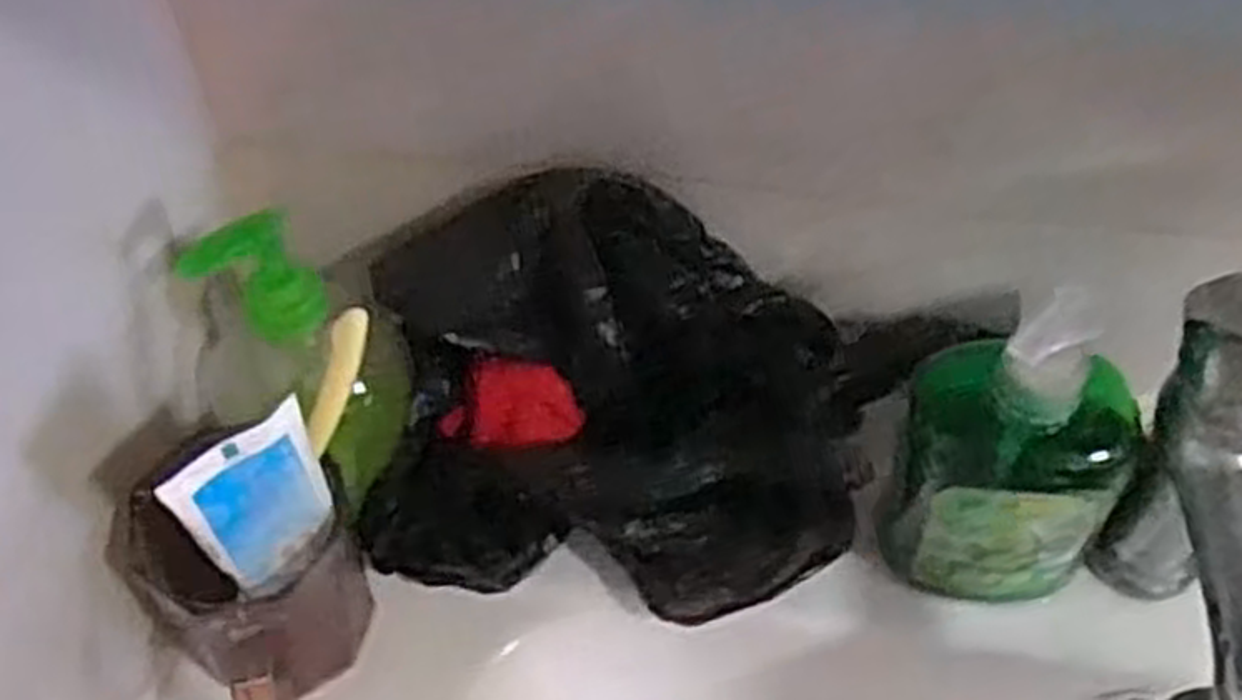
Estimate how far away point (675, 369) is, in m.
0.463
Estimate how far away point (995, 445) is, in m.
0.451
